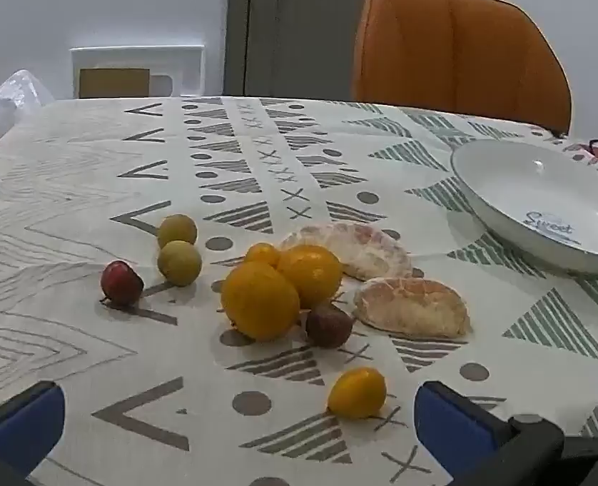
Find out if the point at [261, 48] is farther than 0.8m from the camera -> yes
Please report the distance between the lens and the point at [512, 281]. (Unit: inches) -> The depth is 14.0in.
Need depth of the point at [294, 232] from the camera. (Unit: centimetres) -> Looks like 35.4cm.
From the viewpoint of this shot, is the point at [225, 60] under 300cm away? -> yes
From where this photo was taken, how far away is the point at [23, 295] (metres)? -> I'd say 0.282m.
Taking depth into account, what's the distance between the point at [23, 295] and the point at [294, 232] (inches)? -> That's roughly 7.0in.
